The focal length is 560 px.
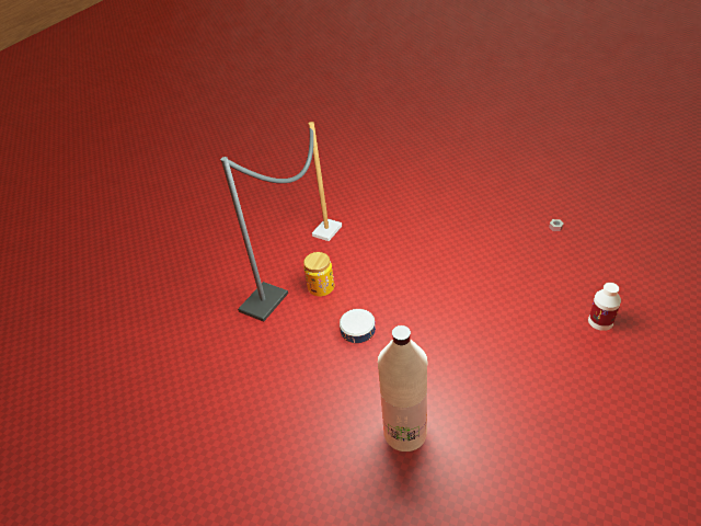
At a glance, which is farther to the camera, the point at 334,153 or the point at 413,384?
the point at 334,153

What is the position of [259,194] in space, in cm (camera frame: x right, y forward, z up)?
(-29.7, 182.9, 22.2)

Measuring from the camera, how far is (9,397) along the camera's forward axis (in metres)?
1.310

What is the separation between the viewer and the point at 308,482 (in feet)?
3.583

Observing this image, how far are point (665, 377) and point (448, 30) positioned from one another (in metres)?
2.047

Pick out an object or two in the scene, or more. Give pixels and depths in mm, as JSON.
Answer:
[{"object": "bottle", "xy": [605, 307], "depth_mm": 1253}, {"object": "jar", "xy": [319, 274], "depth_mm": 1405}, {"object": "can", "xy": [357, 326], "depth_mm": 1330}]

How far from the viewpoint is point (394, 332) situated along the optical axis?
0.947 metres

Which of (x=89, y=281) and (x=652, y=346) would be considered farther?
(x=89, y=281)

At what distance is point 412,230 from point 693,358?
0.757 metres

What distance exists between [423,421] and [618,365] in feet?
1.557

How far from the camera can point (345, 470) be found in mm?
1104

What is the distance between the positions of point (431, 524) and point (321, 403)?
0.337m

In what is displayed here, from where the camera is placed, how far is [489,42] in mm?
2564

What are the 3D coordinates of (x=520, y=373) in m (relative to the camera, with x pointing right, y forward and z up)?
(0.373, 1.235, -0.241)

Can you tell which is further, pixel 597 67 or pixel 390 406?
pixel 597 67

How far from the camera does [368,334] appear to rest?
132.4 cm

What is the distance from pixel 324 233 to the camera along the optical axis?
5.336ft

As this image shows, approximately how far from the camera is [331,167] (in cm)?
191.2
